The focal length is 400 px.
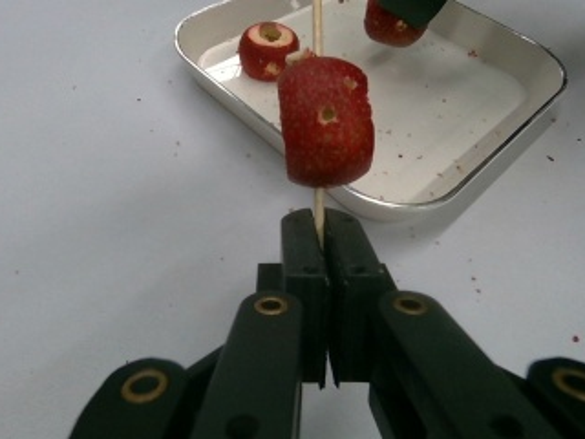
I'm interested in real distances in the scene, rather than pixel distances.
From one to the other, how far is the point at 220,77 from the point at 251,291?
0.113 meters

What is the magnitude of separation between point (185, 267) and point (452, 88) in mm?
161

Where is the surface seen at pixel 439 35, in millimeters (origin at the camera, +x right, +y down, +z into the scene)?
(85, -107, 233)

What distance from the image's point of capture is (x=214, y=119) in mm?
179

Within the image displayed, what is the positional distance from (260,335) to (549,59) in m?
0.218

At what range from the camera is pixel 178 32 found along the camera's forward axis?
0.181 metres

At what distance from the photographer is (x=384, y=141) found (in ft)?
0.583

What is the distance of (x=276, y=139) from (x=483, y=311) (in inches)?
3.82

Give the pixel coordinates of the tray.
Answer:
(472,183)

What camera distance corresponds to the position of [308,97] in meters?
0.074

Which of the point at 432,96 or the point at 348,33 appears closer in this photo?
the point at 432,96

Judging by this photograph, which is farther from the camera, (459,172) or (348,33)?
(348,33)

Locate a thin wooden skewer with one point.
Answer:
(317,202)

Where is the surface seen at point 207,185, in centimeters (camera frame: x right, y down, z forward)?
(-3.4, -1.4, 15.7)

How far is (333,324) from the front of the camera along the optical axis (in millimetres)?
78

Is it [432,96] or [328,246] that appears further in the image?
[432,96]

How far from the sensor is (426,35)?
23.2 centimetres

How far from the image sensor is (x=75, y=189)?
14.9cm

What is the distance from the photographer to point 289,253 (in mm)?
82
